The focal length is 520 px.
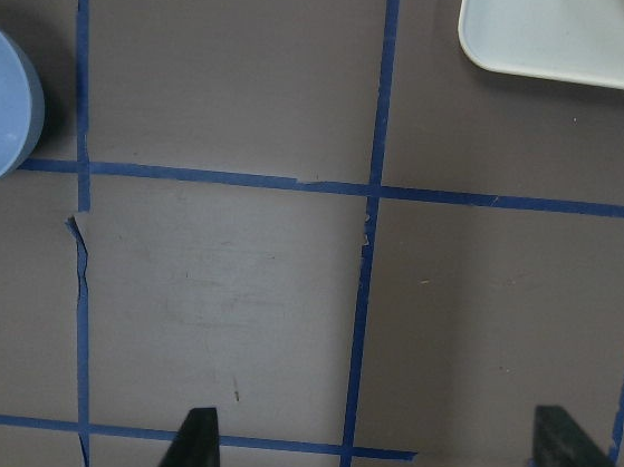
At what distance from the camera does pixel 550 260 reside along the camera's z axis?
426 mm

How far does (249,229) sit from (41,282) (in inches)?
7.44

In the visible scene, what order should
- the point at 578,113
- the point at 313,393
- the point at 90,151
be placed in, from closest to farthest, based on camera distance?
the point at 578,113, the point at 90,151, the point at 313,393

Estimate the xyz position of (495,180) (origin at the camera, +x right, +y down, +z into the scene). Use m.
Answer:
(0.151, -0.044, 0.419)

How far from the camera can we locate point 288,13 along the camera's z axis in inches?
15.97

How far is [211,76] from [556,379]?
1.282 ft

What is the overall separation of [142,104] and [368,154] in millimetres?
189

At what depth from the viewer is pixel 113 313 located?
0.461 meters

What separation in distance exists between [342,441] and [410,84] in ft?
1.053

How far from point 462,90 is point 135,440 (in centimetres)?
42.4

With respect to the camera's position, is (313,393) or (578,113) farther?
(313,393)

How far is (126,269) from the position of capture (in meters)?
0.452

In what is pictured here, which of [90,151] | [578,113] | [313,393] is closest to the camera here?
[578,113]

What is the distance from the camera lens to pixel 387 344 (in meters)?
0.452

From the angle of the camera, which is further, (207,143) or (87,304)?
(87,304)

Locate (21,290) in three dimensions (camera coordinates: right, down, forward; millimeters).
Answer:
(-254, 50, 462)

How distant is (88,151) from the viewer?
17.12 inches

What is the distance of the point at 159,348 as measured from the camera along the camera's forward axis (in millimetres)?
465

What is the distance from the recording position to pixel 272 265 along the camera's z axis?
44.5 centimetres

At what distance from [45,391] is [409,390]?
0.330 metres

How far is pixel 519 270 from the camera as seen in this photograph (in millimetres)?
430

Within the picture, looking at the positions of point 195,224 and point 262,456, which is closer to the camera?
point 195,224

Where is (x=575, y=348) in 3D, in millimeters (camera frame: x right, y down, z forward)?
(228, 99, 437)
